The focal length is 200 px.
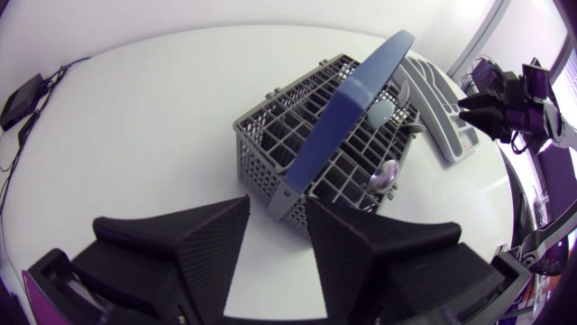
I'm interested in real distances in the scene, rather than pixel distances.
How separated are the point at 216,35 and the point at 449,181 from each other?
675 mm

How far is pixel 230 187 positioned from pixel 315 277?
0.541 ft

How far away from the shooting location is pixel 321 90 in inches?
9.03

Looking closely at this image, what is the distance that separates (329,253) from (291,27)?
618 millimetres

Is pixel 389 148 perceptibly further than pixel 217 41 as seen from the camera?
No

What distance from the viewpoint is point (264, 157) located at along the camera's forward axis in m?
0.177

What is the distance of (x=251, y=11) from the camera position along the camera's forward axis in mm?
482

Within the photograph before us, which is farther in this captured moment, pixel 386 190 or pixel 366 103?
pixel 386 190

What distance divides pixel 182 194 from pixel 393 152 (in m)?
0.265

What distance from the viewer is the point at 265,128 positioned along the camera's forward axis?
18.7 centimetres

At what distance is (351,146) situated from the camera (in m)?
0.199

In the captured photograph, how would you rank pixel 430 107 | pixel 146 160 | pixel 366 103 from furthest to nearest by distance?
pixel 430 107, pixel 146 160, pixel 366 103

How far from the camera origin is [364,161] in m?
0.190

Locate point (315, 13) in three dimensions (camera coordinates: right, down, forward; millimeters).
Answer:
(115, -429, 546)

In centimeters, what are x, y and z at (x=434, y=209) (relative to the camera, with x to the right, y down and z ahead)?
(30.2, 12.3, 30.4)

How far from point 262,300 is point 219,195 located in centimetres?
14.7

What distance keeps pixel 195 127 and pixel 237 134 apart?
0.158 m

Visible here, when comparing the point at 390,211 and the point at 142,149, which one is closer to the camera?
the point at 142,149

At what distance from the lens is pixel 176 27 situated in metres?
0.436

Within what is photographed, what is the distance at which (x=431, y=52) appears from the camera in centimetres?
87.2

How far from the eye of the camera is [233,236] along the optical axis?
0.278 feet

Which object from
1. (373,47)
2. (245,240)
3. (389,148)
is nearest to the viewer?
(389,148)

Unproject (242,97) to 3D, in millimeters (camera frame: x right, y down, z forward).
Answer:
(-66, -90, 354)
